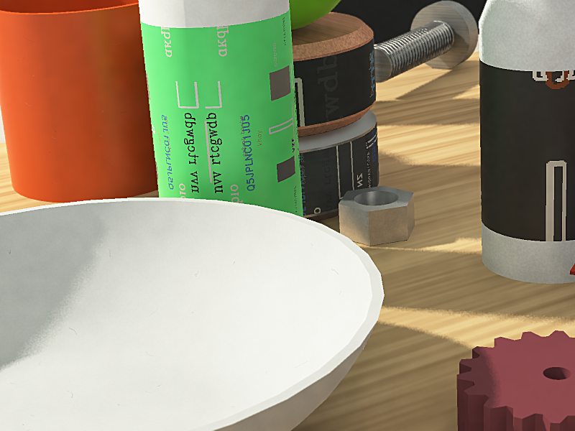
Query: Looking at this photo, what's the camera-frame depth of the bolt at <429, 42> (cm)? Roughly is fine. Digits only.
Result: 66
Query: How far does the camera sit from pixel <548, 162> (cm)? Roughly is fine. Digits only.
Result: 38
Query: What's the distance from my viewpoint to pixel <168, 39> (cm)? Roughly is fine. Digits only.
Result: 38
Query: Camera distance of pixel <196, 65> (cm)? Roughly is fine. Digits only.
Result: 38
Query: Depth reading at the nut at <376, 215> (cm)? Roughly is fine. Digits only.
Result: 44
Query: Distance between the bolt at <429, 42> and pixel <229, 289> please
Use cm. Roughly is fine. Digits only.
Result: 33
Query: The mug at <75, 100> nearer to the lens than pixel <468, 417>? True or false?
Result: False
